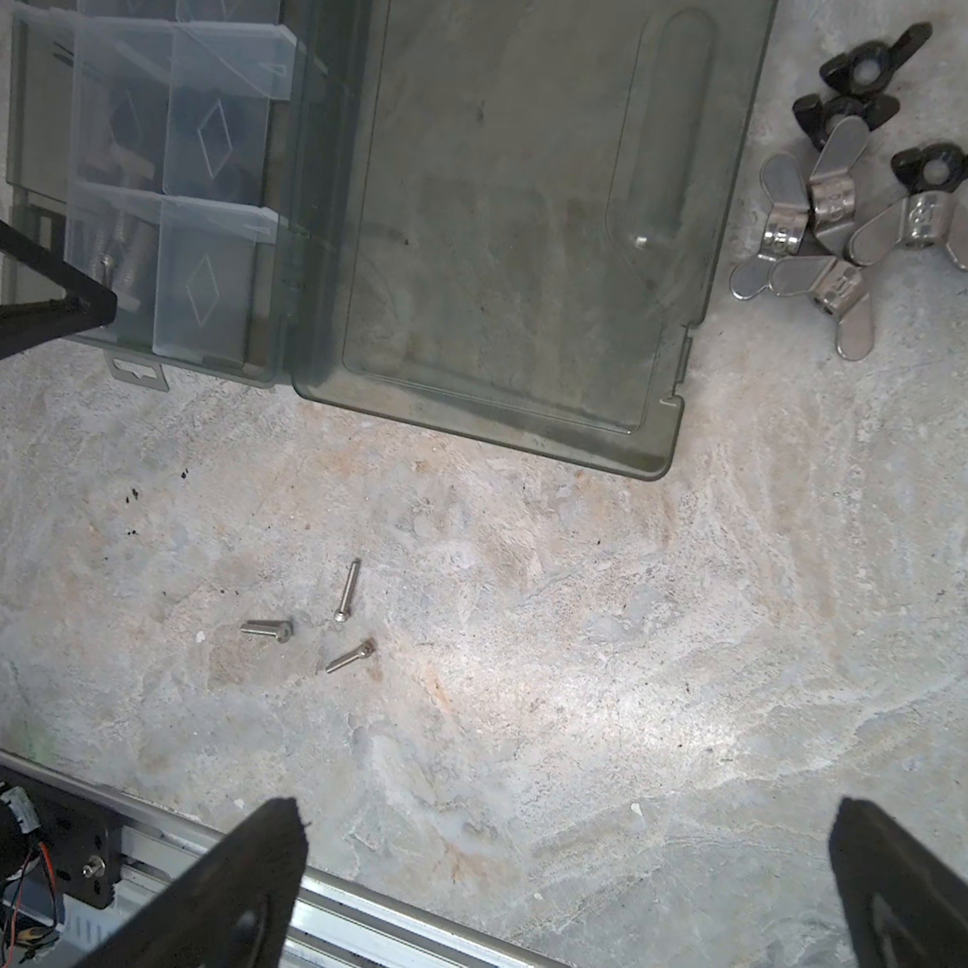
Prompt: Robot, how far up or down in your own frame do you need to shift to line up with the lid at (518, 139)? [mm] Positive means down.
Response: -123

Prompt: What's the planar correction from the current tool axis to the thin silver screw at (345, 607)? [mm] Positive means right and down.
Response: -132, 111

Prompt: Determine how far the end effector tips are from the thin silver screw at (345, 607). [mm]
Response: 275

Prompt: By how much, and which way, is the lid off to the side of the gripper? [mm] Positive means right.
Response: -21

